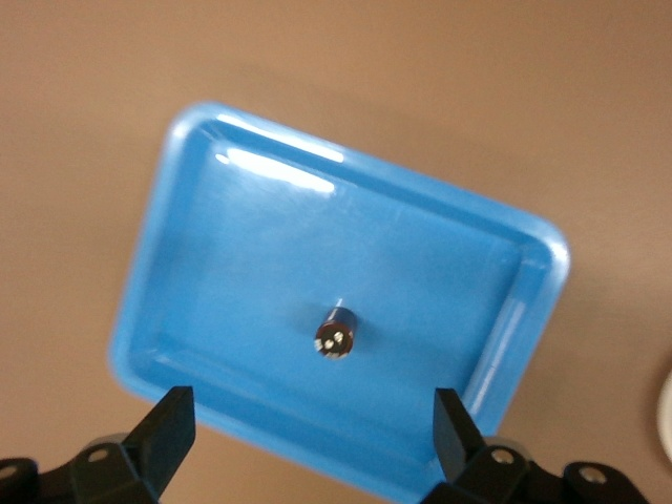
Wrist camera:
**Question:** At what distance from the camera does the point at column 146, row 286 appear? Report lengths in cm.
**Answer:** 35.4 centimetres.

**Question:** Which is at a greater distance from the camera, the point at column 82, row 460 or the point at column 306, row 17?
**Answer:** The point at column 306, row 17.

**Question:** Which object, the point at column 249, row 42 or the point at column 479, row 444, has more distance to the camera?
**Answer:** The point at column 249, row 42.

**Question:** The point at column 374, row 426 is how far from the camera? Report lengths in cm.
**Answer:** 36.6 centimetres.

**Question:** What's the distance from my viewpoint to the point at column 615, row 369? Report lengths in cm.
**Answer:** 33.8 centimetres.

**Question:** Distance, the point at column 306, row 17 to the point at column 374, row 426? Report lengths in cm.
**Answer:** 35.4 centimetres.

